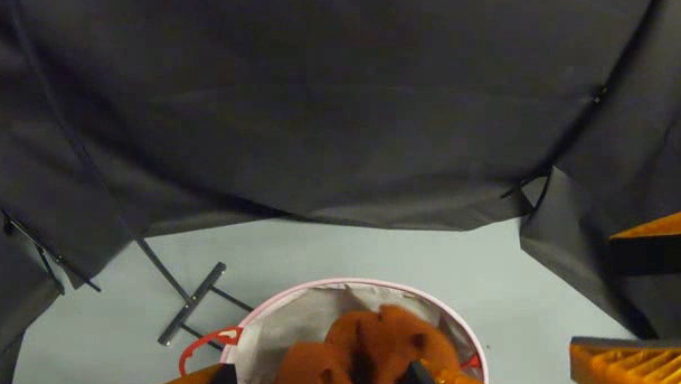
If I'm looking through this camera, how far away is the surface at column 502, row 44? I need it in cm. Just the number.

60.7

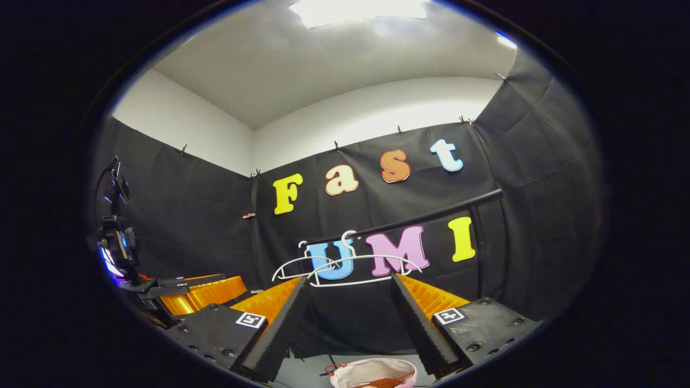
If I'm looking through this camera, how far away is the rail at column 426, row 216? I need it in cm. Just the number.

31.4

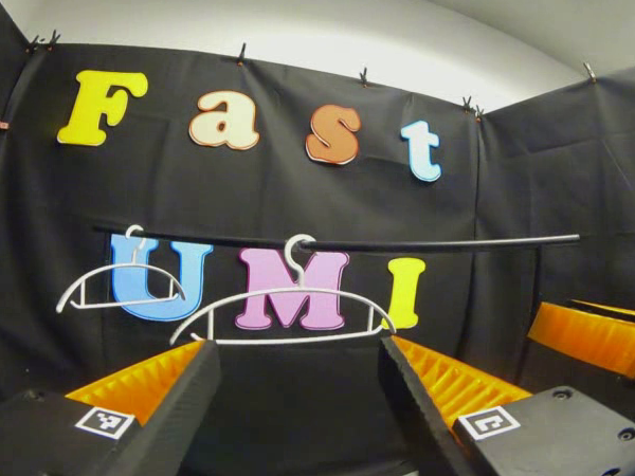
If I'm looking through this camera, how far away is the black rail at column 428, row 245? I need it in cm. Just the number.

44.3

